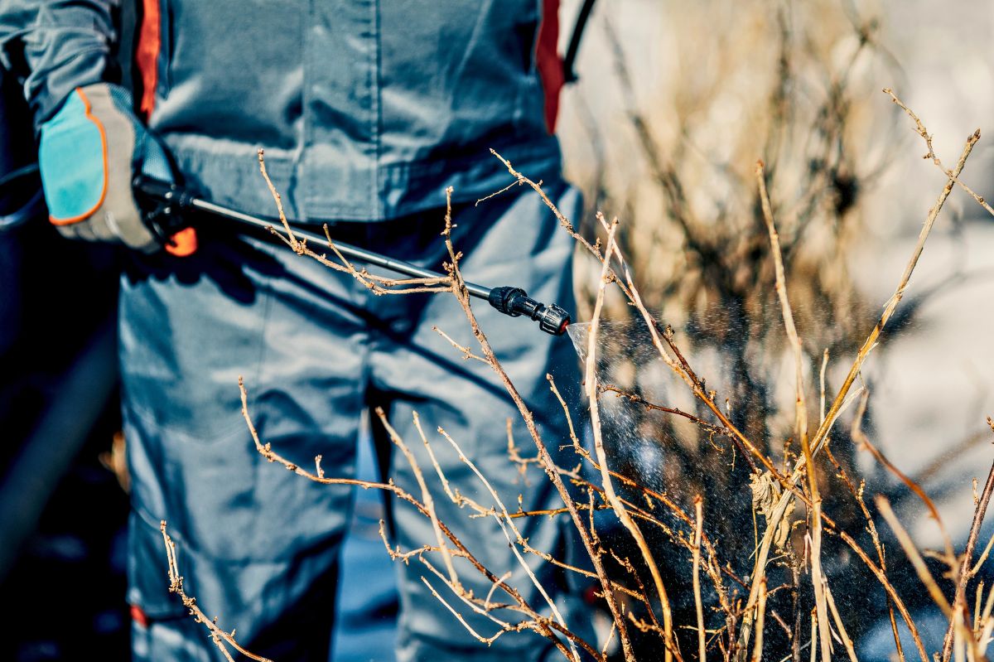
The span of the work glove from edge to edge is 13.2 cm.
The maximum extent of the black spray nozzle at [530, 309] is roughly 7.3 cm.
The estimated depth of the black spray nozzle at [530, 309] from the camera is 88.4 cm.
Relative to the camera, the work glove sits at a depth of 105.2 cm.
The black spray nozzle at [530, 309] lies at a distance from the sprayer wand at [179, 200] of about 40.3 cm.
